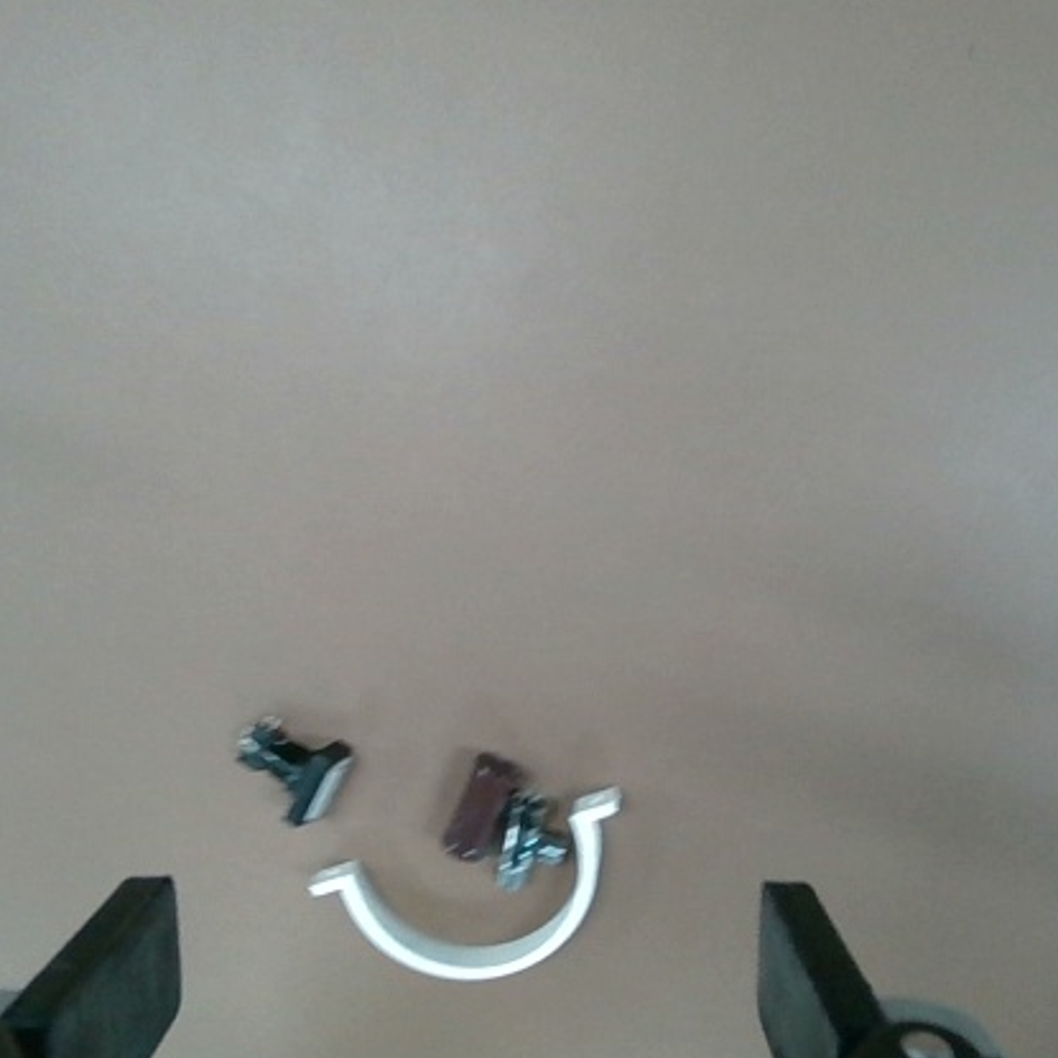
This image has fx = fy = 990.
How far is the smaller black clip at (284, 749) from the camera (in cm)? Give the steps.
True span: about 6.8 cm
Edges: (256, 722), (332, 797)
Span in the image = sqrt((332 - 256)^2 + (797 - 722)^2) = 107 px
Distance = focal length * true span / span in the image = 990 * 6.8 / 107 = 62.9 cm
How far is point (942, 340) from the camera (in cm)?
54.3
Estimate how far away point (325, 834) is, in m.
0.63
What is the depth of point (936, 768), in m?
0.59
